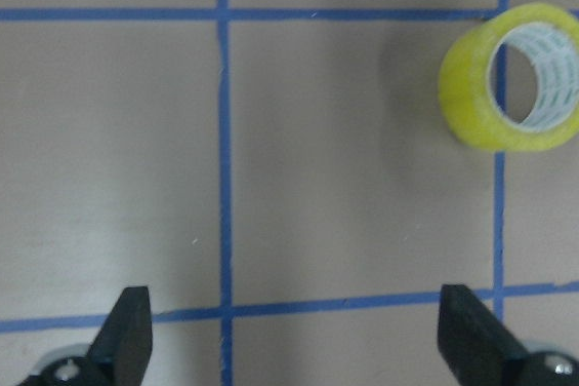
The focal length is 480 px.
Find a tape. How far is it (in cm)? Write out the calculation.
Pixel: (541, 30)
Opposite edges: (508, 10), (508, 150)
Span in pixels = 150 - 10 = 140 px
True span: about 10.8 cm
Depth = focal length * true span / span in pixels = 480 * 10.8 / 140 = 37.0 cm
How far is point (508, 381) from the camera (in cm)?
10.4
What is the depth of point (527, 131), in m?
0.370
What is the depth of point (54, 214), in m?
0.361
